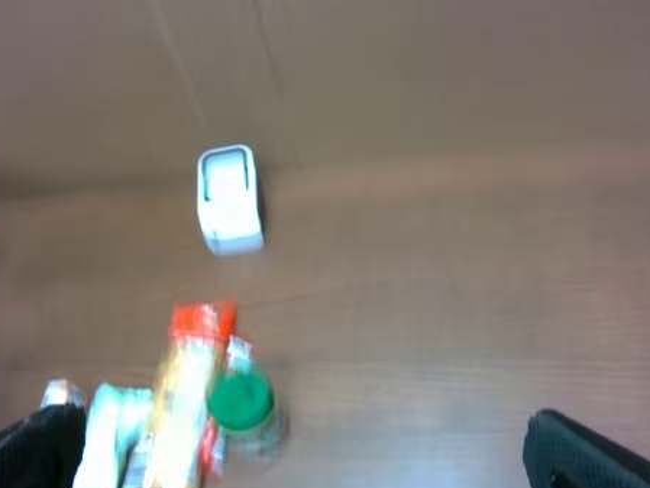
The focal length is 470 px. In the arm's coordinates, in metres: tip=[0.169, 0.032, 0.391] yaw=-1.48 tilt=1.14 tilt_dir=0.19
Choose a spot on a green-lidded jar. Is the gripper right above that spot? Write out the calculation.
Green-lidded jar: at (241, 404)
Where the gripper would land: below the image
Gap right in the image ~ -0.128 m
Gap up in the image ~ 0.150 m
Image right, in the arm's axes = (cos(yaw), sin(yaw)) = (cos(-1.48), sin(-1.48)) = (0.091, -0.996)
Image up, in the arm's axes = (-sin(yaw), cos(yaw)) = (0.996, 0.091)
Move = gap right * image right + gap up * image up = -0.128 * (0.091, -0.996) + 0.150 * (0.996, 0.091) = (0.138, 0.141) m
New position = tip + move = (0.169, 0.032) + (0.138, 0.141) = (0.307, 0.173) m
Length of the move = sqrt(0.138**2 + 0.141**2) = 0.197 m
Lined up (within 0.02 m)? 0.197 >= 0.02, so no
